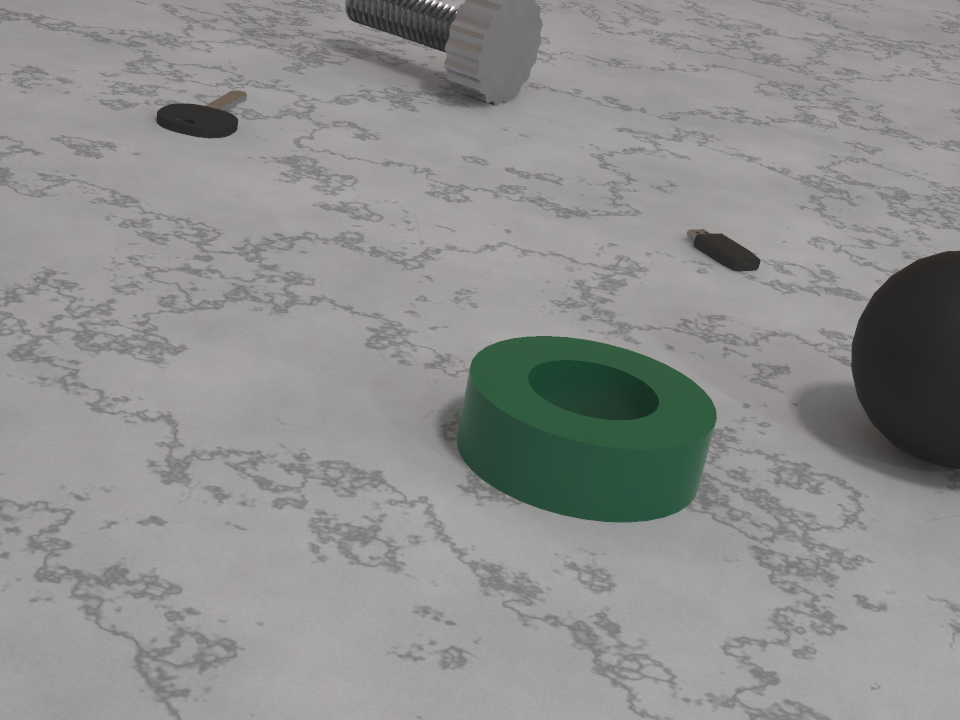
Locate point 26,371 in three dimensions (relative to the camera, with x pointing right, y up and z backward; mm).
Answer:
(-108, -3, -392)

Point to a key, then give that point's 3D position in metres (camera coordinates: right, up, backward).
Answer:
[202,117], at (-0.099, 0.087, -0.590)

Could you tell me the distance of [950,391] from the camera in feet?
1.33

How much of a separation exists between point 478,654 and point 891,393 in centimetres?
15.0

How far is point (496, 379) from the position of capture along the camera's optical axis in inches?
15.32

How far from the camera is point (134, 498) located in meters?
0.35

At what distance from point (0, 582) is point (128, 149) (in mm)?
269

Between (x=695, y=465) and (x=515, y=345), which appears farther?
(x=515, y=345)

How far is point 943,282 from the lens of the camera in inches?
16.19

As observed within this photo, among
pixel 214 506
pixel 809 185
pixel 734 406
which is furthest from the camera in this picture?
pixel 809 185

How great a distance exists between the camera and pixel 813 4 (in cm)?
104.8

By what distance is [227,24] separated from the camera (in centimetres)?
73.4

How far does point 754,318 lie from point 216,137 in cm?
20.2

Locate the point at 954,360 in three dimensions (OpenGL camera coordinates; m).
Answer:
(0.116, 0.000, -0.403)

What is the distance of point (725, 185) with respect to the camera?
64.0 cm

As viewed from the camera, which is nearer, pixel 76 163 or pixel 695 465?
pixel 695 465

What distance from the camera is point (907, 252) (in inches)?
23.71

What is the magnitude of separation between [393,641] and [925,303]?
6.77 inches
